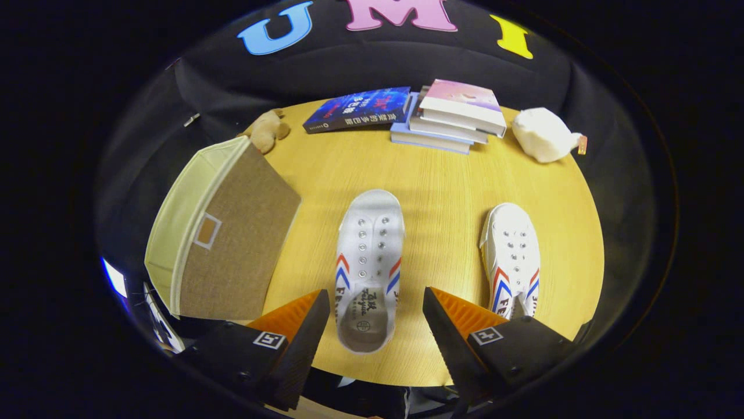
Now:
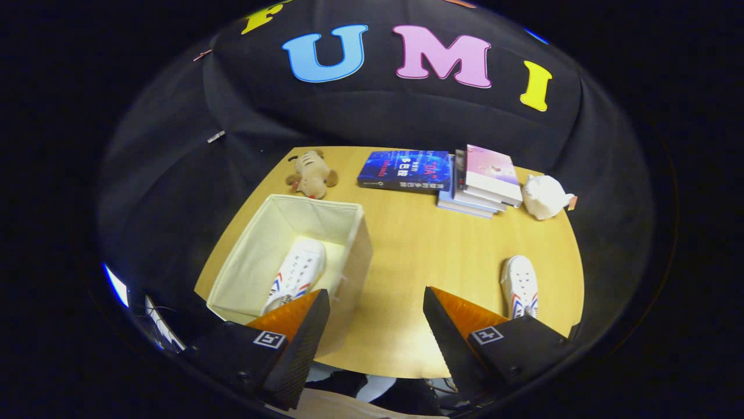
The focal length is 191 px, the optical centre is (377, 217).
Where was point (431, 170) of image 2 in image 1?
[382, 103]
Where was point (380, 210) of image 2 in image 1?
[322, 155]
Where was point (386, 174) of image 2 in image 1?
[332, 114]
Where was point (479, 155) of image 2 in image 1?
[447, 86]
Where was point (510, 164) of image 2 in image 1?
[490, 95]
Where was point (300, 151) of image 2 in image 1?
[267, 116]
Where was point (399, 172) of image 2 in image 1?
[345, 110]
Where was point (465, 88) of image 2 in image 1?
[428, 32]
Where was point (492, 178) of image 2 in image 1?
[462, 103]
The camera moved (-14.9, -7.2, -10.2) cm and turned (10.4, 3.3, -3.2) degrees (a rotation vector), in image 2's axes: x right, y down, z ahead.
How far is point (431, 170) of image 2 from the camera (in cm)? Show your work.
In image 1: (382, 103)
Lens distortion: too large to triangulate
Estimated depth ≈ 51.4 cm
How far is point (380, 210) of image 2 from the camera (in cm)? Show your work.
In image 1: (322, 155)
Lens distortion: too large to triangulate
Estimated depth ≈ 51.1 cm
